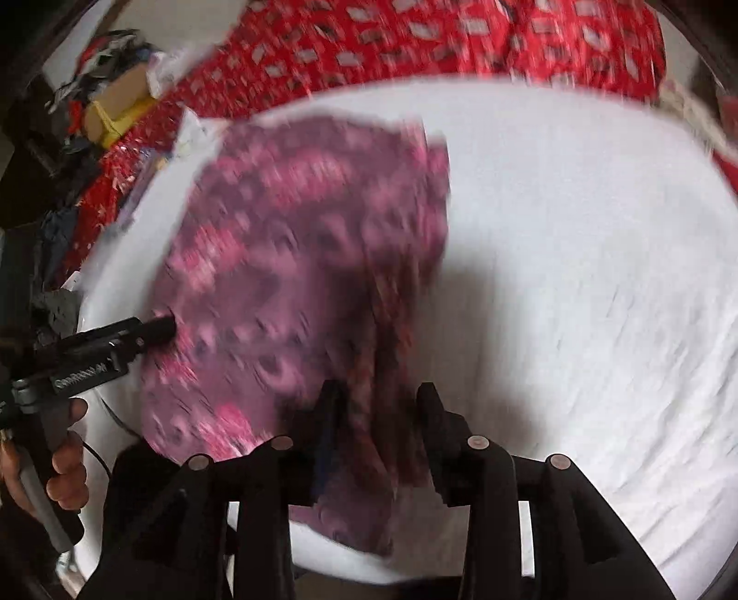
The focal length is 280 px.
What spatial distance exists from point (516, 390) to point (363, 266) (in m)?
0.097

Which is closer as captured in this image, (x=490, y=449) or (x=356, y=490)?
(x=490, y=449)

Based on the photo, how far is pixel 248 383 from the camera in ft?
0.429

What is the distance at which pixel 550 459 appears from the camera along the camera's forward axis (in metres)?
0.063

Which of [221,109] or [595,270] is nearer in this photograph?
[595,270]

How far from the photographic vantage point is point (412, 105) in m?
0.274

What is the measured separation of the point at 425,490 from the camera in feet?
0.394

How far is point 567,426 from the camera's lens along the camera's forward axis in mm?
110

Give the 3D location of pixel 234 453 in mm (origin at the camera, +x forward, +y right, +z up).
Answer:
(129, -77, -75)

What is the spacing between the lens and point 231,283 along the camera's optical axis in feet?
0.489

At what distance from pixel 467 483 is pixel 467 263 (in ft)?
0.405

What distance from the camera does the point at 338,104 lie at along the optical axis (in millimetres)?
349

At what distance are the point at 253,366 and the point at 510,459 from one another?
119mm

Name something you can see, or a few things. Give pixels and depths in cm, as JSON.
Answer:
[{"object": "purple floral cloth", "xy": [286, 258], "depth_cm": 13.9}]

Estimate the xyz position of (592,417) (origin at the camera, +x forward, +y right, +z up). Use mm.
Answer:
(106, 112, -52)

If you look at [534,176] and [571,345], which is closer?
[571,345]

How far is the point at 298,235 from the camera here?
143 millimetres

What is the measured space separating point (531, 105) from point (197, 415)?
422 mm
